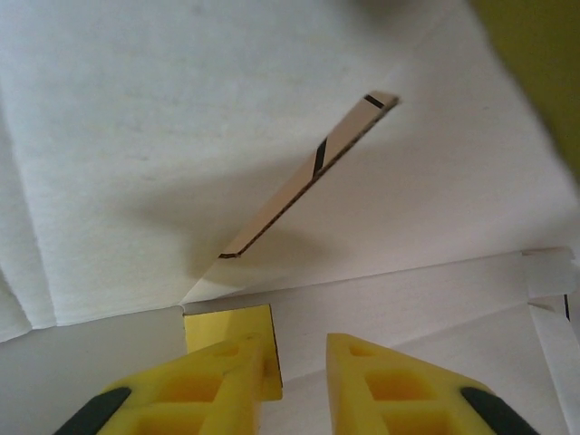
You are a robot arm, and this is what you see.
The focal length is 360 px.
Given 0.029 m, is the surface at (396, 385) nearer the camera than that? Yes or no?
no
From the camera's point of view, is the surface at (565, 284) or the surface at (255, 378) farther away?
surface at (565, 284)
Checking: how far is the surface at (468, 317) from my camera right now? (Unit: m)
0.174
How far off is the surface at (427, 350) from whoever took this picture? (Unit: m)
0.154
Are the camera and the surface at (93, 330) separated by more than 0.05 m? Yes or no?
yes
